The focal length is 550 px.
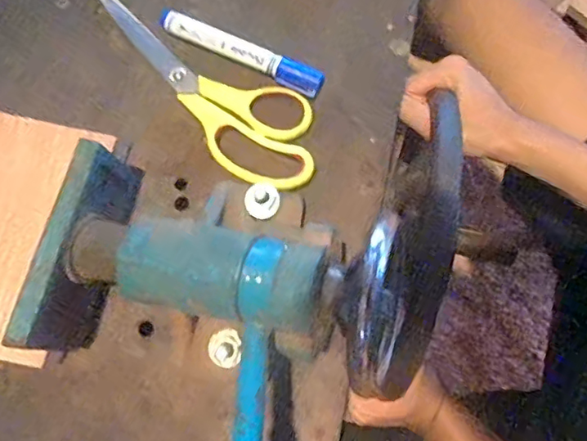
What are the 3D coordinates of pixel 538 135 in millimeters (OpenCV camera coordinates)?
(205, -71, 440)

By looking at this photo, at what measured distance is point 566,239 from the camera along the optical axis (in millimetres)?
524

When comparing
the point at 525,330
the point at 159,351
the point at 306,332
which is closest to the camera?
the point at 306,332

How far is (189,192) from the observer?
417mm

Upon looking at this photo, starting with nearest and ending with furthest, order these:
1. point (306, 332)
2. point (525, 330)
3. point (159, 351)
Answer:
point (306, 332)
point (159, 351)
point (525, 330)

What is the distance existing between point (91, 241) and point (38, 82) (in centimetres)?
16.8

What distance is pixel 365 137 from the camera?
1.369ft

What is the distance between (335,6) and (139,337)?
11.51 inches

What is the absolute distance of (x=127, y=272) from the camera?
32.2 centimetres

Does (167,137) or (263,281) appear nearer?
(263,281)

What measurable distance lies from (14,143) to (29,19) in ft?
0.386

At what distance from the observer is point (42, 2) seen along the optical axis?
441 mm

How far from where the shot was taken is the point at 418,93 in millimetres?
461

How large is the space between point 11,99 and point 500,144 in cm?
39.3

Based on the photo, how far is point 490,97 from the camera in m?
0.450

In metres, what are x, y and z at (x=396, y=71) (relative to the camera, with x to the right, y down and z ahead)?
(0.084, -0.122, 0.430)

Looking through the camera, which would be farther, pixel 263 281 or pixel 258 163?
pixel 258 163

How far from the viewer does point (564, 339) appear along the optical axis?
0.512 metres

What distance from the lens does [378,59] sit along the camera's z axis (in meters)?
0.431

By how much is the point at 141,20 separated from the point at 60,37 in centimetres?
6.5

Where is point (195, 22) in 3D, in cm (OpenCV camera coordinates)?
(-7.6, -15.6, 41.8)

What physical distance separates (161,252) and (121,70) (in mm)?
189

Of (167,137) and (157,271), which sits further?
(167,137)
